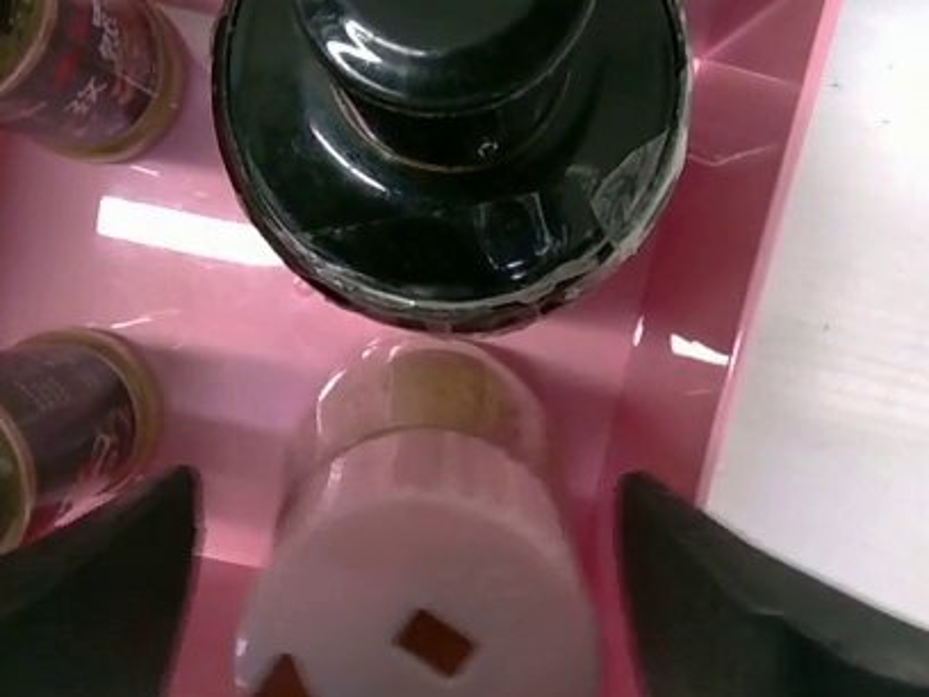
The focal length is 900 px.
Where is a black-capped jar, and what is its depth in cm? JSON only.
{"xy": [451, 74], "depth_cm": 6.9}
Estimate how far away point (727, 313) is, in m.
0.15
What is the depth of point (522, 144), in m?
0.09
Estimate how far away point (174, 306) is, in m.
0.21
